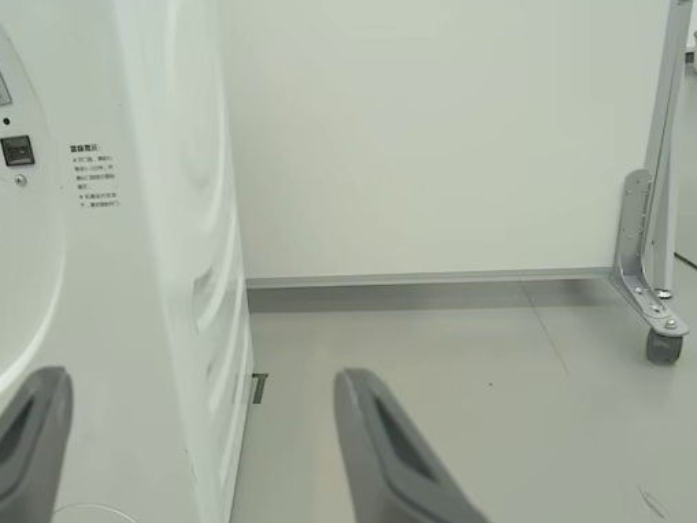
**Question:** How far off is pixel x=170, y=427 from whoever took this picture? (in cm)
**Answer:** 52.2

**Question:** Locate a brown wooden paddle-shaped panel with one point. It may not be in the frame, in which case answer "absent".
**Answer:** absent

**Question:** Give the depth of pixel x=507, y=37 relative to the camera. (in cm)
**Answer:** 103.5

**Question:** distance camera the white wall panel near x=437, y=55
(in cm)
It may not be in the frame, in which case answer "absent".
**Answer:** 103.6

